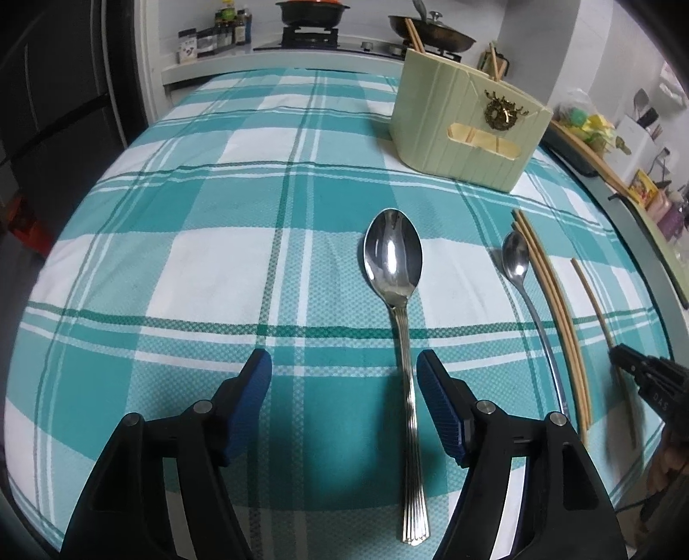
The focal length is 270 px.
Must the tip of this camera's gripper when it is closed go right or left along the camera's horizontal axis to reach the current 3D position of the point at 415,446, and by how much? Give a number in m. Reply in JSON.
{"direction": "right", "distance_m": 0.037}

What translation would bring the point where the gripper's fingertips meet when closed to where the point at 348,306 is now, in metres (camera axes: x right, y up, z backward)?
(0.004, 0.022, -0.025)

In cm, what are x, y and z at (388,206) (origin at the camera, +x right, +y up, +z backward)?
(3.9, 6.6, -21.4)

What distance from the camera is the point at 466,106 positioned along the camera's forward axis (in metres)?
0.186

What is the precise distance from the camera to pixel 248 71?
480mm

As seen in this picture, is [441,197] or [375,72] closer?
[441,197]

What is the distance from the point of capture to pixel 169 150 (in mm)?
241

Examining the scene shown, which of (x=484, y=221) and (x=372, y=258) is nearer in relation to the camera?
(x=372, y=258)

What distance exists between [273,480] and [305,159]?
261 mm

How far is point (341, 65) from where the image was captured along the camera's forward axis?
0.500 metres

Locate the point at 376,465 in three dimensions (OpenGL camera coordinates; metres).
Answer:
(0.016, -0.087, -0.106)

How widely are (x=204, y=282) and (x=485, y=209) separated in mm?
260

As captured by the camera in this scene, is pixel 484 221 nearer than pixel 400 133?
Yes

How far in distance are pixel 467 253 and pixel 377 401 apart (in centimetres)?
13.6

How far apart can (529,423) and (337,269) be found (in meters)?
0.137

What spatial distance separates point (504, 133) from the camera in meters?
0.203

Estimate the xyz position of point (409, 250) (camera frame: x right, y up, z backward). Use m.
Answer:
(0.043, 0.023, -0.166)

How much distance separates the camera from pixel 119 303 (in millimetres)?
133

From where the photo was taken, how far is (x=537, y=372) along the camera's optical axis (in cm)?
14.1

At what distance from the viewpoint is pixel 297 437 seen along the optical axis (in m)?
0.111

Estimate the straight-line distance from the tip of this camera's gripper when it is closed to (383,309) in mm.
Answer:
42

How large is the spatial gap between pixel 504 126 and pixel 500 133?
1.1cm

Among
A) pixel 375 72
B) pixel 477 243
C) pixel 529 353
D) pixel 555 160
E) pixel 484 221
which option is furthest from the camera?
pixel 375 72

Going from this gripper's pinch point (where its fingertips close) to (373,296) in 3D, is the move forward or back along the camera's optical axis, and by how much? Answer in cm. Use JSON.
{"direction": "forward", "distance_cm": 3.2}

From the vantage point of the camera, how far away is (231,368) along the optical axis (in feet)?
0.411

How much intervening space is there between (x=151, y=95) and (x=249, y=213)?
0.664 metres

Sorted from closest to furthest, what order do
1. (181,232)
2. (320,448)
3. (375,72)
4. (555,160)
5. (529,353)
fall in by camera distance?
(320,448) → (529,353) → (181,232) → (555,160) → (375,72)
